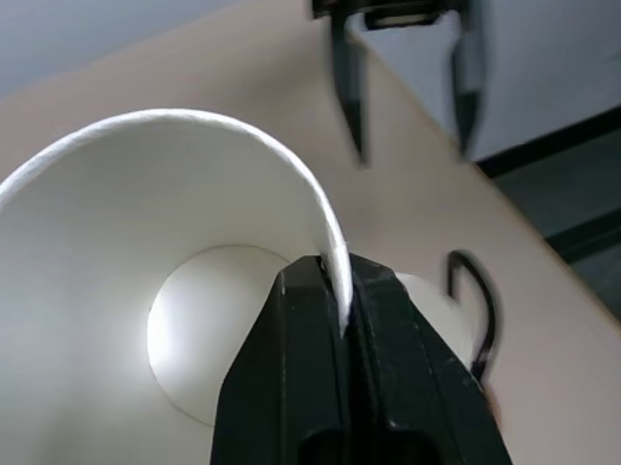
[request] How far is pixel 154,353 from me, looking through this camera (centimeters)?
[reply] 14.6
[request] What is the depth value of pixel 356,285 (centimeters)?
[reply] 7.7
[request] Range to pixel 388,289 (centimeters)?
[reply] 7.6
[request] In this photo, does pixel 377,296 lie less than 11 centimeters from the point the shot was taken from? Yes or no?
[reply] Yes.
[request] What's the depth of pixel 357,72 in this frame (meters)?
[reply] 0.233
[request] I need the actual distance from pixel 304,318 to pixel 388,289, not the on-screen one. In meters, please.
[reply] 0.013
